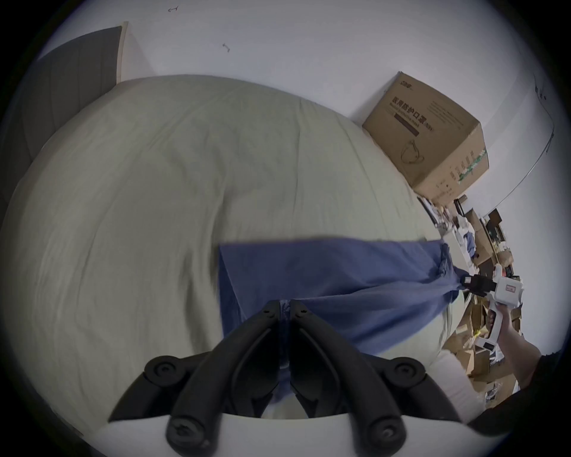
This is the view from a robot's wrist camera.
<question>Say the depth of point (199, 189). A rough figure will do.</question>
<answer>Around 0.21 m.</answer>
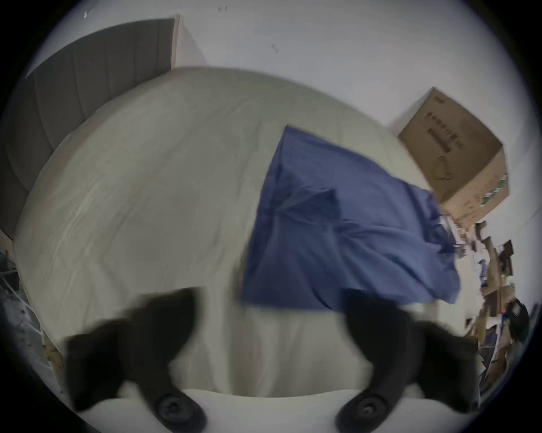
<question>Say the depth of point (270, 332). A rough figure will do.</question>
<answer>Around 0.13 m.</answer>
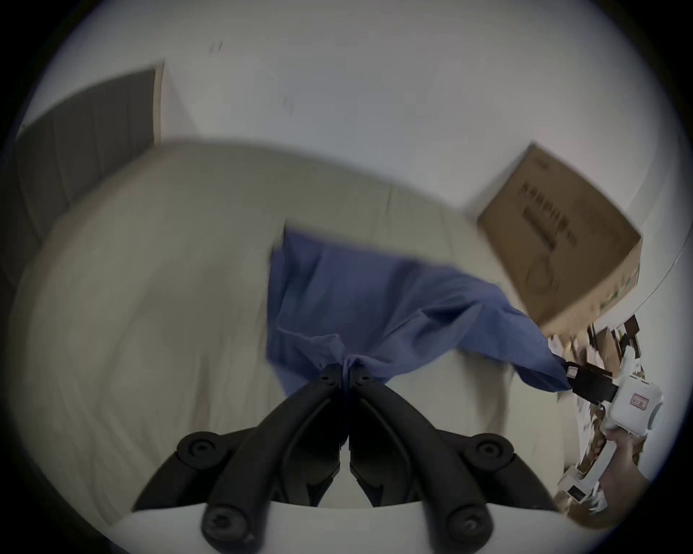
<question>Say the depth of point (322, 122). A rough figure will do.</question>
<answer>Around 0.58 m.</answer>
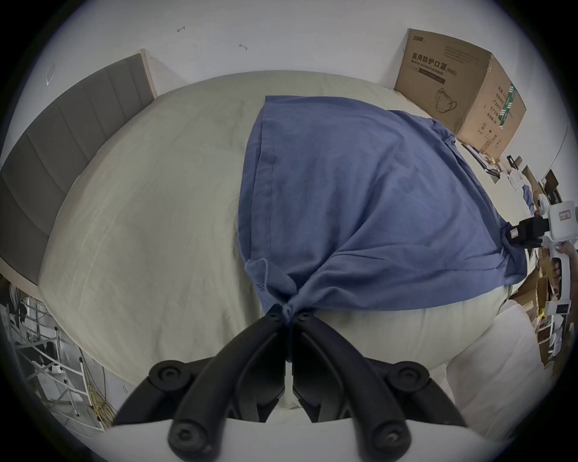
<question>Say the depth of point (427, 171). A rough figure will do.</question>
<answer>Around 0.24 m.</answer>
